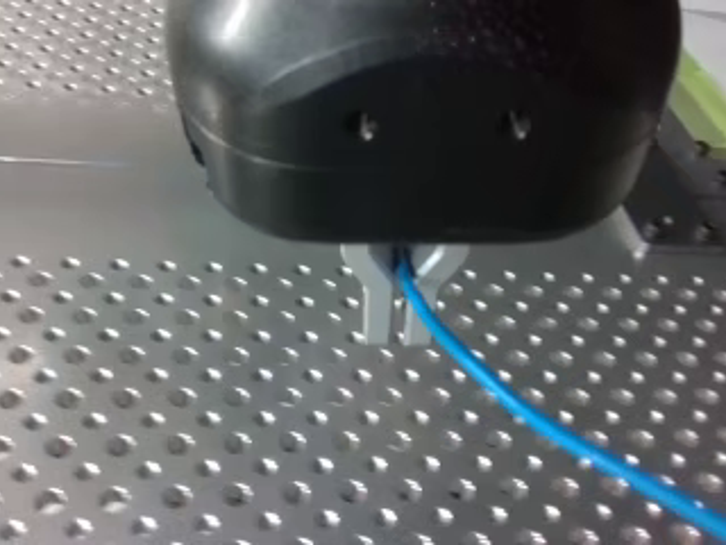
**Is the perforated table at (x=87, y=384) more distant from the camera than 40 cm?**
no

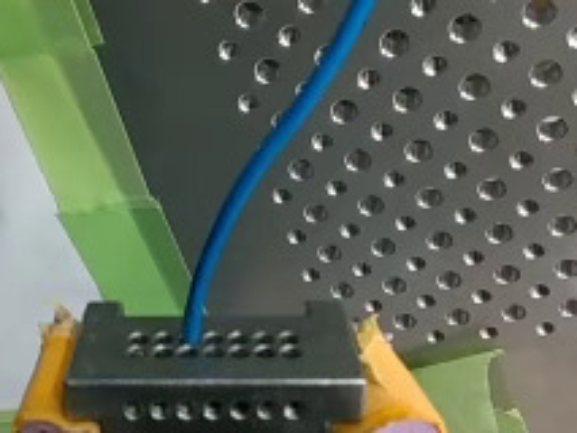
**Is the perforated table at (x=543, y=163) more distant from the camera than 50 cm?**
no

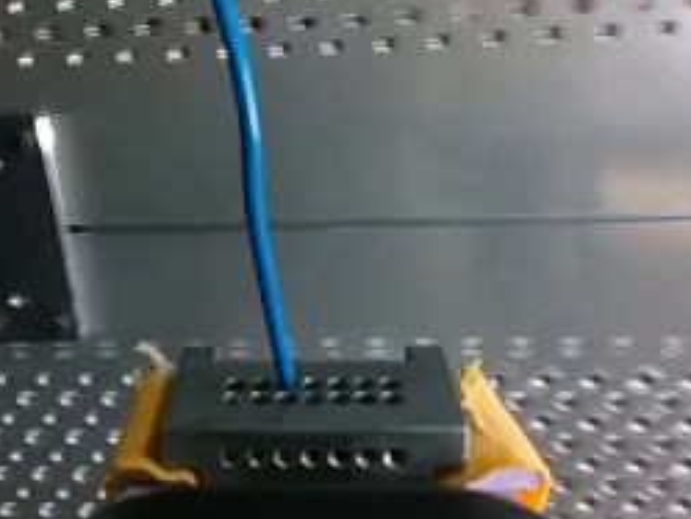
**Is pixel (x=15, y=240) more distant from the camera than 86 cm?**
no

